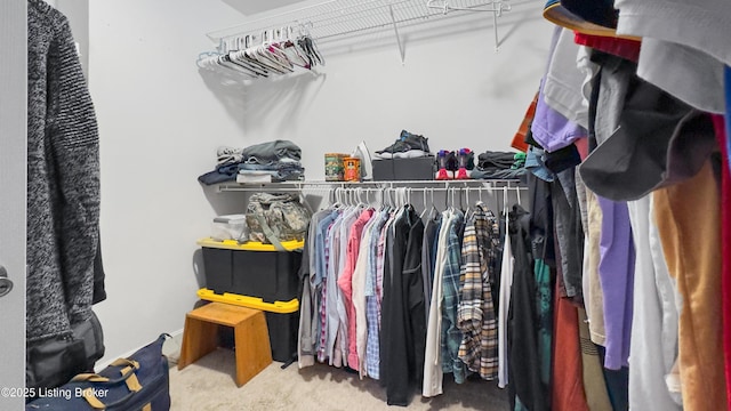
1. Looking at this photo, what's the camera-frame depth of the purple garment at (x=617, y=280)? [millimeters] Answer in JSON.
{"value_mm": 1123}
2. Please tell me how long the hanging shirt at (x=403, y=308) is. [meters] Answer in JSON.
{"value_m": 1.037}
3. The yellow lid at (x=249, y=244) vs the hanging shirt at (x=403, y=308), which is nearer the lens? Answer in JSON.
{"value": "hanging shirt"}
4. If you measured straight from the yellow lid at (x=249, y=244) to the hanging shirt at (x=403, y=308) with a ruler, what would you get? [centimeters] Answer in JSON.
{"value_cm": 108.5}
